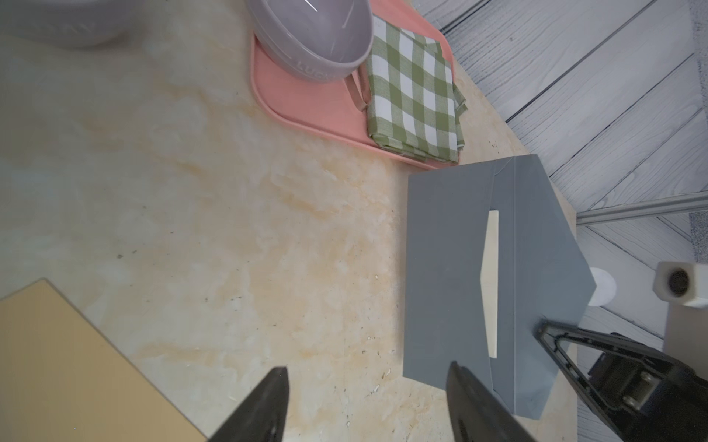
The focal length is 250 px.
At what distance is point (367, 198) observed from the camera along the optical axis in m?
0.293

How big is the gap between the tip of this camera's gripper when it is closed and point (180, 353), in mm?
161

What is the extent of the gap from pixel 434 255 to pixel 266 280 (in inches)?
6.63

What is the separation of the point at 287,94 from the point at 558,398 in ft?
2.469

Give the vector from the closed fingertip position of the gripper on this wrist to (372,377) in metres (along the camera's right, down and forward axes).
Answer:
(0.010, 0.097, 0.178)

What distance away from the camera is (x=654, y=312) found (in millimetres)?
576

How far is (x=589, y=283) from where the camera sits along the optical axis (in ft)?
0.673

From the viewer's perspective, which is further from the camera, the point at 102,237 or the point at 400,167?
the point at 400,167

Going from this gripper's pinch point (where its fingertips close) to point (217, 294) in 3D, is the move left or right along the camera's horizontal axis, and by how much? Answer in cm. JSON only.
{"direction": "left", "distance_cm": 11.6}

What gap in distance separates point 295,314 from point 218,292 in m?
0.068

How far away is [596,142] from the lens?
0.541 m

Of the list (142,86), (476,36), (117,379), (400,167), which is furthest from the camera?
(476,36)

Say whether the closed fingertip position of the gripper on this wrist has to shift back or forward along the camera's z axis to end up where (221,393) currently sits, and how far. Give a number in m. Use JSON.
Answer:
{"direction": "forward", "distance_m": 0.097}

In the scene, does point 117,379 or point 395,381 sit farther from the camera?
point 395,381

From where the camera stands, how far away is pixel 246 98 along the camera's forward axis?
0.730 feet

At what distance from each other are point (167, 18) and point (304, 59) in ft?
0.368

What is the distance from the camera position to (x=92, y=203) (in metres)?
0.162

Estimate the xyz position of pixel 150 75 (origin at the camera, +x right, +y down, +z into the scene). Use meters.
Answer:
(-0.159, -0.112, 0.186)

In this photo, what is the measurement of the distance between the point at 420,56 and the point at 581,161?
50.8 centimetres

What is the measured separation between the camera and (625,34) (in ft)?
1.255

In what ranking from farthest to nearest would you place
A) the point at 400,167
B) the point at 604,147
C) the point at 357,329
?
1. the point at 604,147
2. the point at 400,167
3. the point at 357,329

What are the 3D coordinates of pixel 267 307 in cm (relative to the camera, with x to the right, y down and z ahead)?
(-8.3, 6.1, 21.8)

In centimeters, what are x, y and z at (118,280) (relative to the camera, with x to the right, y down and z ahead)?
(-16.4, 2.8, 16.5)

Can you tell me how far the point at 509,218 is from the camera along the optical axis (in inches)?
8.58

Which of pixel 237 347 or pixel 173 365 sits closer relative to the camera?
pixel 173 365

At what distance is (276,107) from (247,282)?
155 mm

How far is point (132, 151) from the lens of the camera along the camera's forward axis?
17.6 cm
